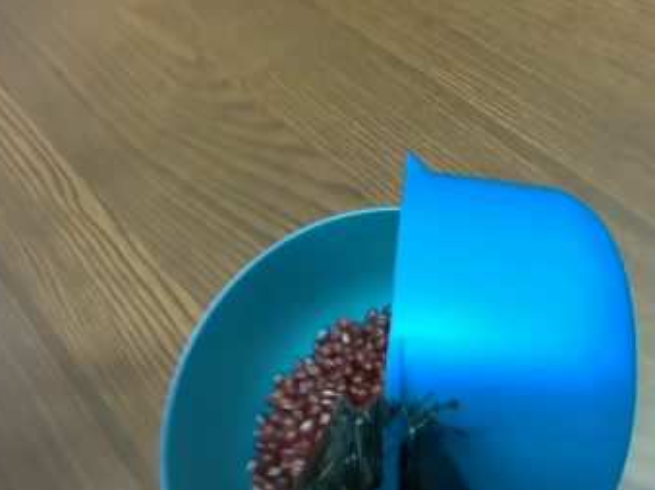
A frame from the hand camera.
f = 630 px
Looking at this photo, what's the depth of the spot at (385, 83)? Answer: Approx. 16.5 in.
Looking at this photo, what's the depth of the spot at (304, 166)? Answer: Approx. 16.1 in.
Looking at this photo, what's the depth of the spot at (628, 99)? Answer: Approx. 14.3 in.
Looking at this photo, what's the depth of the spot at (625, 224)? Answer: Approx. 13.1 in.
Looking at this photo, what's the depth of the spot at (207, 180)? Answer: Approx. 16.7 in.
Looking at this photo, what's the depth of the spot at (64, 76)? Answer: Approx. 19.9 in.
